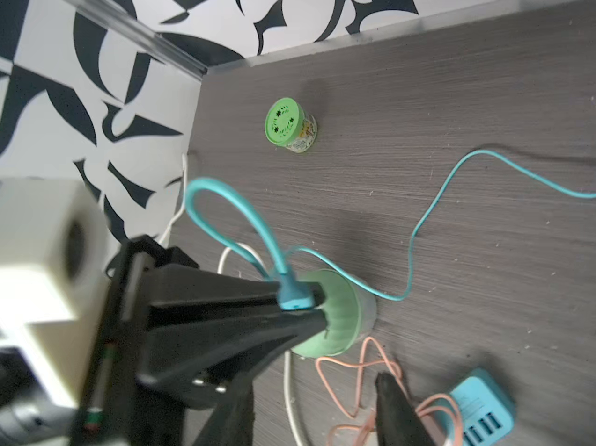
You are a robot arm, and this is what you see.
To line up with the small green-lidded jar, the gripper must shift left.
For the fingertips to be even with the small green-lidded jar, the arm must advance 40.1 cm.
